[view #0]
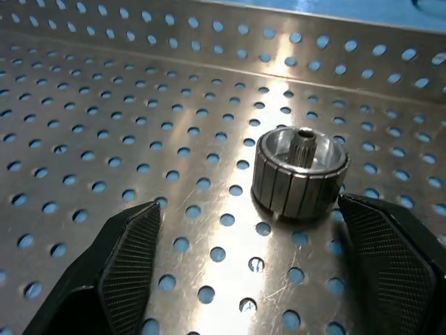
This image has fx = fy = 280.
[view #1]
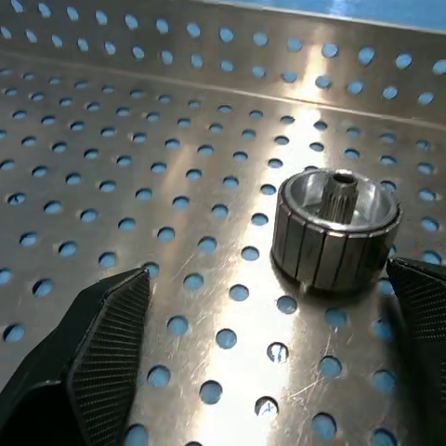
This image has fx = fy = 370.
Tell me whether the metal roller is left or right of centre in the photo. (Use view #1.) right
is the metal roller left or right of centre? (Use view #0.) right
